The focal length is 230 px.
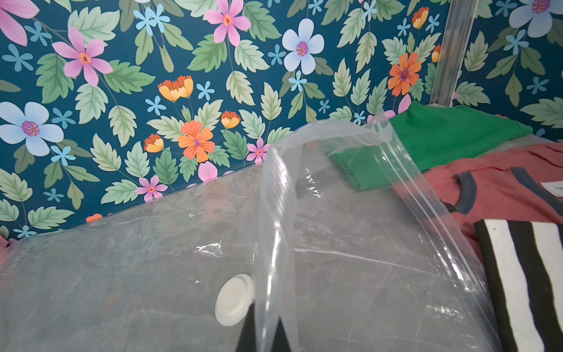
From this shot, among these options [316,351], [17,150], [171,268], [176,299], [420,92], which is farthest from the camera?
[420,92]

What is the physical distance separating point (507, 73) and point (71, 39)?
0.758 meters

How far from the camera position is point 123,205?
0.465 metres

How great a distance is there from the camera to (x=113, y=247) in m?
0.361

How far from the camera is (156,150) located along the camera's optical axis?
0.442 m

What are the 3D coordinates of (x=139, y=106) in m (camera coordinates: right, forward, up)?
(-0.253, 0.400, 0.115)

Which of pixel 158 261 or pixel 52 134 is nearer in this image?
pixel 158 261

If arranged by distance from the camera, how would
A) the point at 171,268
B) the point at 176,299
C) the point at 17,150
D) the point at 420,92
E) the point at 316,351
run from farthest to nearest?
1. the point at 420,92
2. the point at 17,150
3. the point at 171,268
4. the point at 176,299
5. the point at 316,351

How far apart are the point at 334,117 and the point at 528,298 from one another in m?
0.398

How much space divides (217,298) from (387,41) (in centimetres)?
53.6

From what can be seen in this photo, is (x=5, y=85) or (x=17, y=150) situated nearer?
(x=5, y=85)

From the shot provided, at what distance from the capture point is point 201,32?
1.263 feet

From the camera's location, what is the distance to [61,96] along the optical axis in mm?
356

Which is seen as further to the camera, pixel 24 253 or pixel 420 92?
pixel 420 92

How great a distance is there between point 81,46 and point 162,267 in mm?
337

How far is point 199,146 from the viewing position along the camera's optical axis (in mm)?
466

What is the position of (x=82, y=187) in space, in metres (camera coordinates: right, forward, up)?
(-0.385, 0.423, -0.020)

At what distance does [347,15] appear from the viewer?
446mm

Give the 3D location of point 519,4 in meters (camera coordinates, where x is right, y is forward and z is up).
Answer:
(0.404, 0.433, 0.273)

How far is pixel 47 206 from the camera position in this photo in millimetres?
416

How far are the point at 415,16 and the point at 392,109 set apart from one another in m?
0.172

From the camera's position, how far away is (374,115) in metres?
0.563

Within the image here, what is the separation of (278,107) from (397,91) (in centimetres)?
28.6
